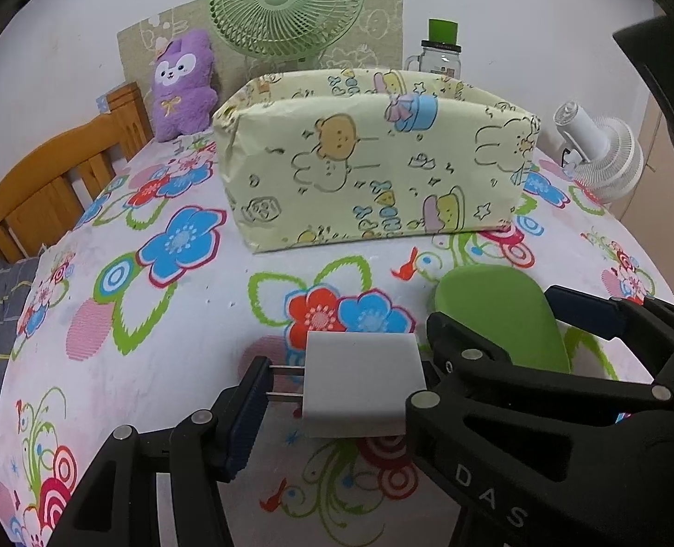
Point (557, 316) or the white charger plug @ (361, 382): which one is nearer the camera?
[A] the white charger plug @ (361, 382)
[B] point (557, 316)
A
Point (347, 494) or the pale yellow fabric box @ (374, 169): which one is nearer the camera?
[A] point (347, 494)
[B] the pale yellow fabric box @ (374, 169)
A
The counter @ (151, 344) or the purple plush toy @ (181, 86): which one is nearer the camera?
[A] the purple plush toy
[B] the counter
B
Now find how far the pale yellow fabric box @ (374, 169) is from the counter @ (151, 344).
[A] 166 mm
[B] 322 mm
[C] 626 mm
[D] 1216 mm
A
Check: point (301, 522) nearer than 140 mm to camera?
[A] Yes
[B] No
A
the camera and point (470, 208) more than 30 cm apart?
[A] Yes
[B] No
B
